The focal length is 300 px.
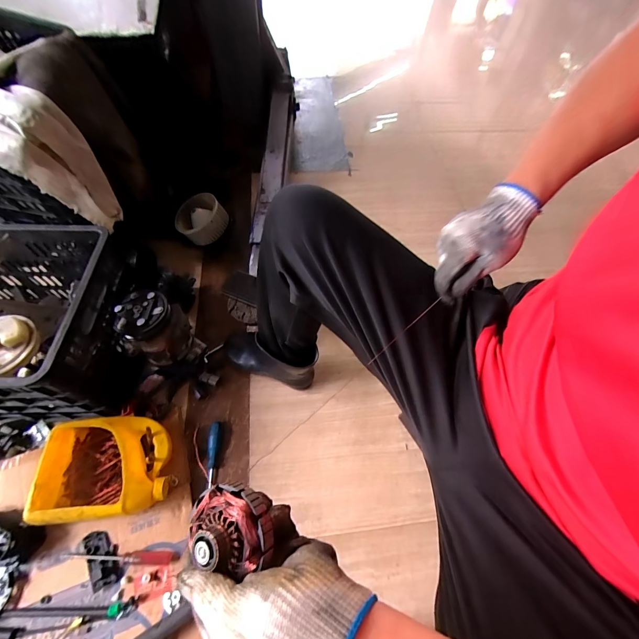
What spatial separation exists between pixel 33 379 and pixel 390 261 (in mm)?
582

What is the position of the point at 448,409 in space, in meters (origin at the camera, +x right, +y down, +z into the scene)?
(0.166, 0.115, 0.391)

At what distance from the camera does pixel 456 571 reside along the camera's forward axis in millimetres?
315

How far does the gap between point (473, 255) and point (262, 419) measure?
0.585 metres

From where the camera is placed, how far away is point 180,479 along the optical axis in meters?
0.651

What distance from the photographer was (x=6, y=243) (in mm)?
632

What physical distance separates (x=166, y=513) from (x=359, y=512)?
397 mm

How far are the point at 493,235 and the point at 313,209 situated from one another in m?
0.212

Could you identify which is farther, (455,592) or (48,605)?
(48,605)

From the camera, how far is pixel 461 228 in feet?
1.173

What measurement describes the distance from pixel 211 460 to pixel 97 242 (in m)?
0.533

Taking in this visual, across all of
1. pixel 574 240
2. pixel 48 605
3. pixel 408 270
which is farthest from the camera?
pixel 574 240

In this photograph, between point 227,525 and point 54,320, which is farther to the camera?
point 54,320

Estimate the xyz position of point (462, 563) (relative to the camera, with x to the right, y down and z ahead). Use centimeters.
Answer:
(14.8, 25.3, 31.6)

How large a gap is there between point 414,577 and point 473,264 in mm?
619

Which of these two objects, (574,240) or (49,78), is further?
(574,240)

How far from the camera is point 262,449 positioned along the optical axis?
27.57 inches

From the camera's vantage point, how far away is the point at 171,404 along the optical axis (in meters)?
0.734

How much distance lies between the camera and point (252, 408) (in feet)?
2.443

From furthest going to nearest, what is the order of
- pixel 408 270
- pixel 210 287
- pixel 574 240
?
pixel 574 240 > pixel 210 287 > pixel 408 270

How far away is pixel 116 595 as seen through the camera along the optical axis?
21.98 inches

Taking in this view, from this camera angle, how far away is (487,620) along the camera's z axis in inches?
11.04

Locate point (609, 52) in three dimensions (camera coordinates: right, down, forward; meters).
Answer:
(0.312, -0.287, 0.327)
